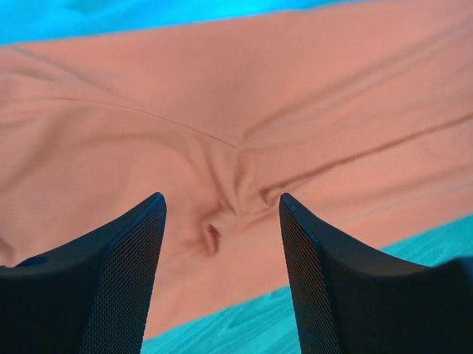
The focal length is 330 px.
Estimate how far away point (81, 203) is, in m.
0.235
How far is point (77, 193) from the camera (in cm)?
23.3
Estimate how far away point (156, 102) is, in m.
0.238
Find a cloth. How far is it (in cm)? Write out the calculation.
Location: (354, 108)
Edges: (221, 21), (258, 295)
Size in pixels = √((258 - 221)² + (295 - 21)²) = 276 px
Real size ≈ 23.0 cm
Depth = focal length · real size / size in pixels = 330 · 23.0 / 276 = 27.5 cm
